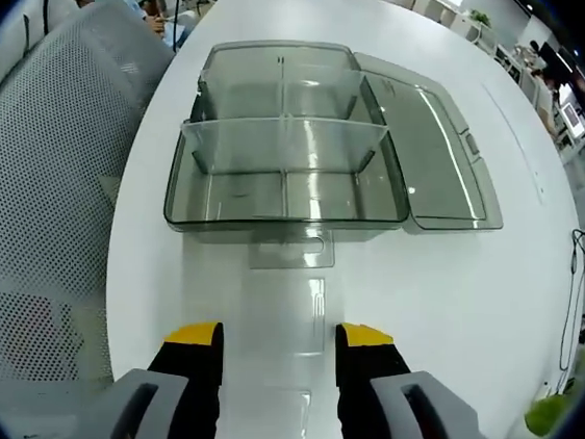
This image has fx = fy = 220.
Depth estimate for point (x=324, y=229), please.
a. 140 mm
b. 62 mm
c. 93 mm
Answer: c.
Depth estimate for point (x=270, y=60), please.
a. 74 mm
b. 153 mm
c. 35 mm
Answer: b.
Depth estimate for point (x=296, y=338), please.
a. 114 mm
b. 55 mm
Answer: a.
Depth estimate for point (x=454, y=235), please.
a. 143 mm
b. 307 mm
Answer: a.
